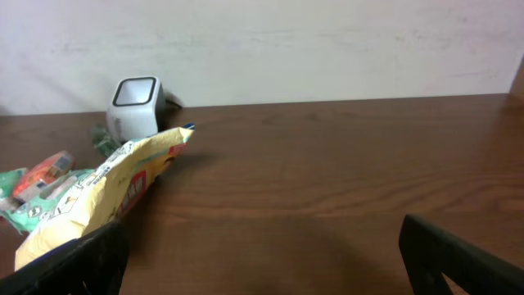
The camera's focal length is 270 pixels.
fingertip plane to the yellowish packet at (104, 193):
13.4cm
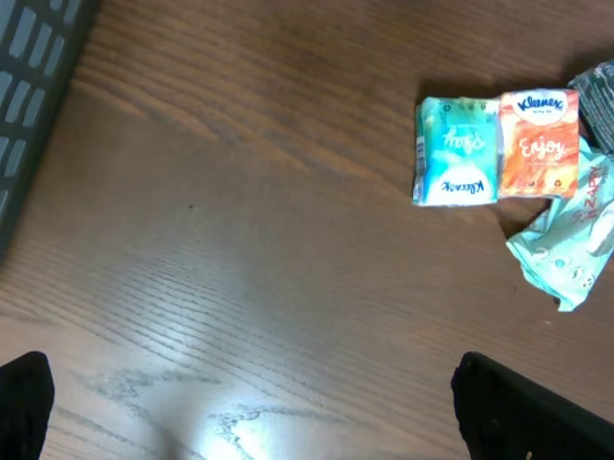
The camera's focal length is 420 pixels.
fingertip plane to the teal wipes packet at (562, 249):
17.8cm
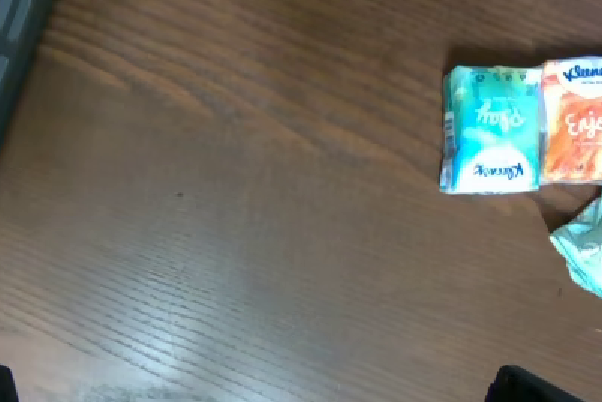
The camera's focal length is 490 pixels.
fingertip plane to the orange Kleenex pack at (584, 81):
21.8cm
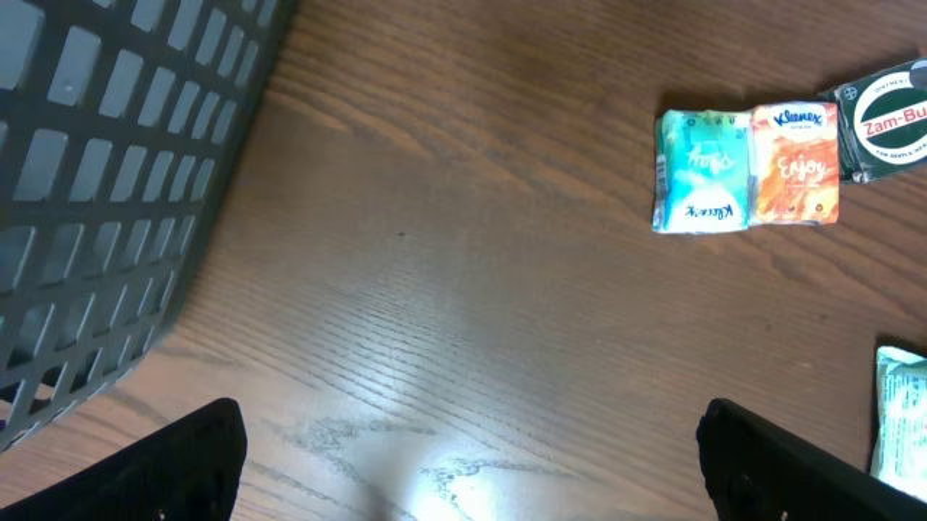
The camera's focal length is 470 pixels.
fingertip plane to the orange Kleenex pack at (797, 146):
21.2cm
